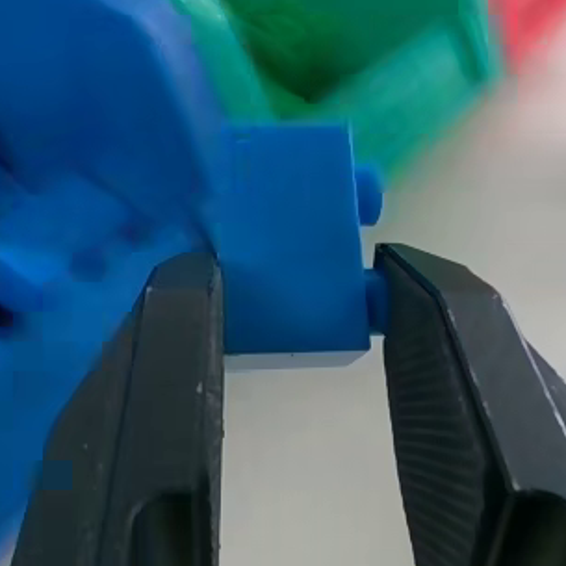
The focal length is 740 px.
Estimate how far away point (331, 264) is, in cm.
9.5
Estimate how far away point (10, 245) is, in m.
0.160
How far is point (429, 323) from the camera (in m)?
0.075
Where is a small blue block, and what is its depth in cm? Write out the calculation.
Pixel: (292, 268)
Edges: (217, 244), (359, 234)
Size in pixels = sqrt((359 - 217)**2 + (244 - 234)**2) = 142 px
Physical size ~ 1.9 cm
Distance = focal length * physical size / size in pixels = 740 * 1.9 / 142 = 9.9 cm
